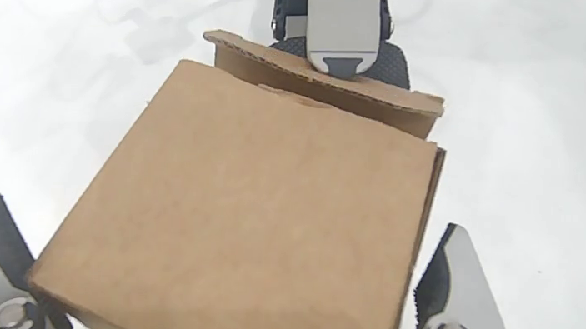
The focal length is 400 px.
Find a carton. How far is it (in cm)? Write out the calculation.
Location: (265, 212)
Opposite edges: (91, 181), (411, 279)
Apparent size = sqrt((411 - 91)^2 + (279 - 181)^2) = 335 px
True size ≈ 8.4 cm
Distance = focal length * true size / apparent size = 400 * 8.4 / 335 = 10.0 cm
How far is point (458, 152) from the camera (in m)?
0.211
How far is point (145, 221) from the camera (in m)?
0.099
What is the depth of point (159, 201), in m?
0.101
